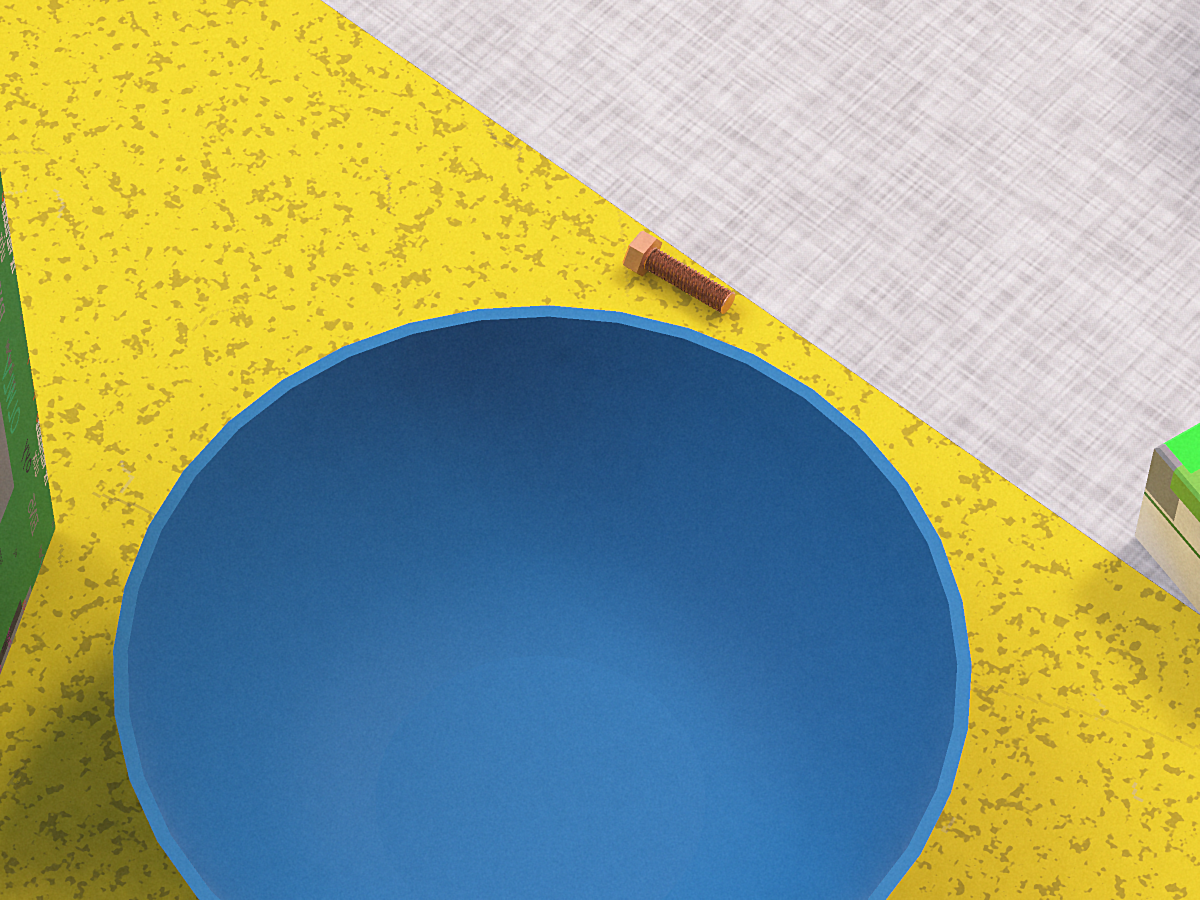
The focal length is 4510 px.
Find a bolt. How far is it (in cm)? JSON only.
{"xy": [675, 272], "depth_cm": 105.6}
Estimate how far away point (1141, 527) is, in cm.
102.0
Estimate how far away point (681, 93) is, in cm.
109.3
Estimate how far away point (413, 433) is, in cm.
99.1
